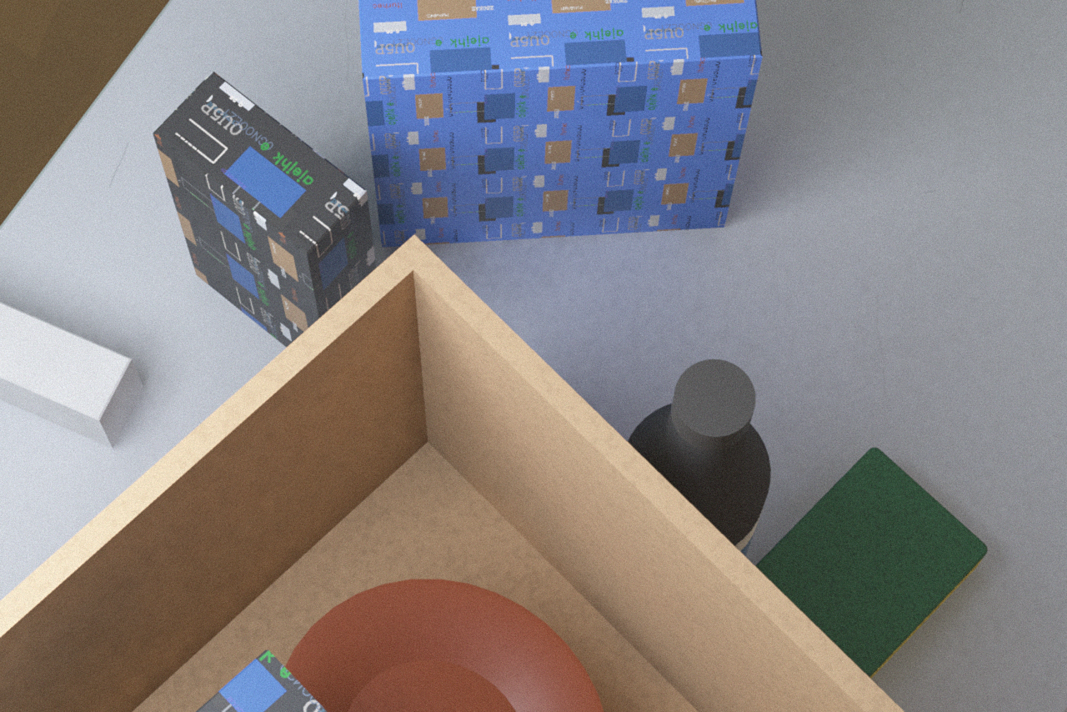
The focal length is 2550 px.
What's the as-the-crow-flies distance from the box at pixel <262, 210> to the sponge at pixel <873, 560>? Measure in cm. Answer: 31.4
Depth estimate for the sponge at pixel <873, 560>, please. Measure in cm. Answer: 112.6
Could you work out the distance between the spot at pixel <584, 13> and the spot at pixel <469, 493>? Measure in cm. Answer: 24.0
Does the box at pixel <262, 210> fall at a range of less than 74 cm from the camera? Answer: No
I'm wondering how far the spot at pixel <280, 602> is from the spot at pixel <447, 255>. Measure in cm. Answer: 18.3
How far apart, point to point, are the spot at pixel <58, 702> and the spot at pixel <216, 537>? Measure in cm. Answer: 9.2
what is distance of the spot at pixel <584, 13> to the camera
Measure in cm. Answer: 103.7
